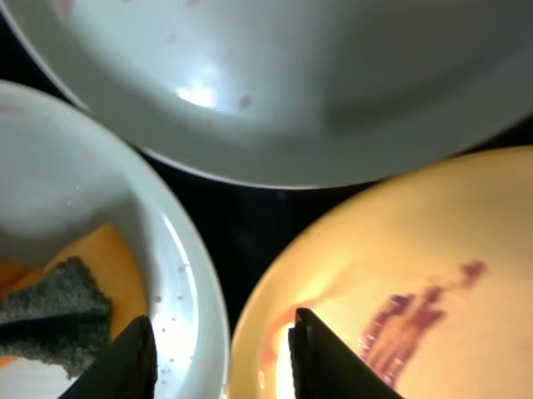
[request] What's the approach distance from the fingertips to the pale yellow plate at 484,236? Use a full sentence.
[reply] Ignoring sideways offset, the pale yellow plate at 484,236 is ahead of the fingertips along the gripper's pointing direction by 1.3 in.
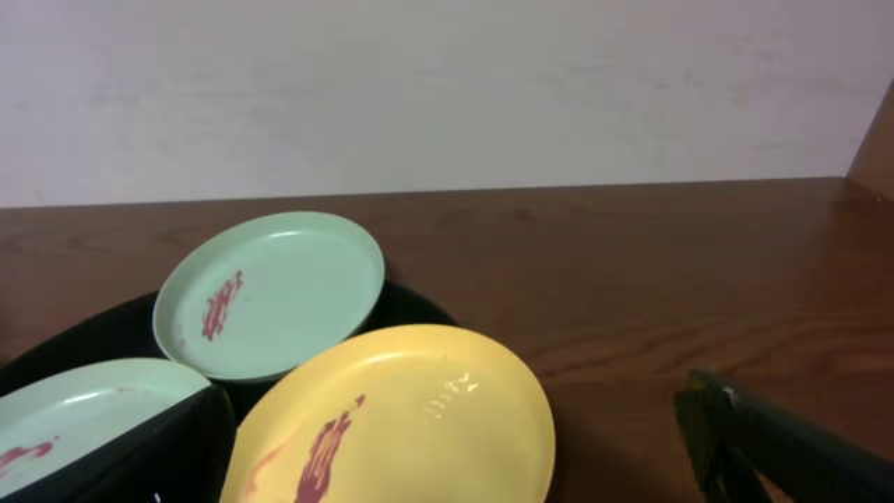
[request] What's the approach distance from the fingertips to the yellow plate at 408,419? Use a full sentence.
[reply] Ignoring sideways offset, the yellow plate at 408,419 is ahead of the fingertips along the gripper's pointing direction by 5.3 in.
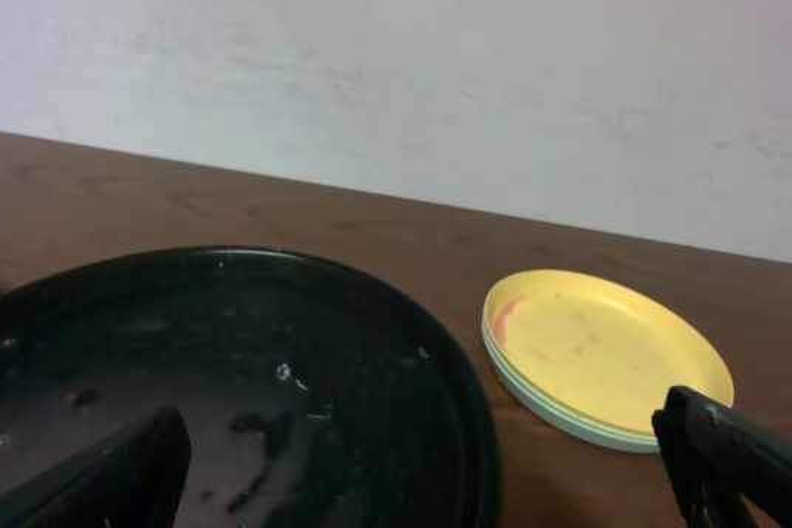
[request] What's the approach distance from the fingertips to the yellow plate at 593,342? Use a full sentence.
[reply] Ignoring sideways offset, the yellow plate at 593,342 is ahead of the fingertips along the gripper's pointing direction by 10.1 in.
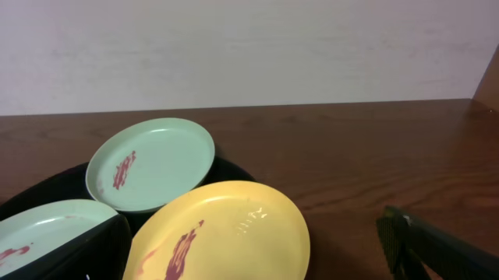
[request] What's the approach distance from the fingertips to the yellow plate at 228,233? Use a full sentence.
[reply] Ignoring sideways offset, the yellow plate at 228,233 is ahead of the fingertips along the gripper's pointing direction by 5.3 in.
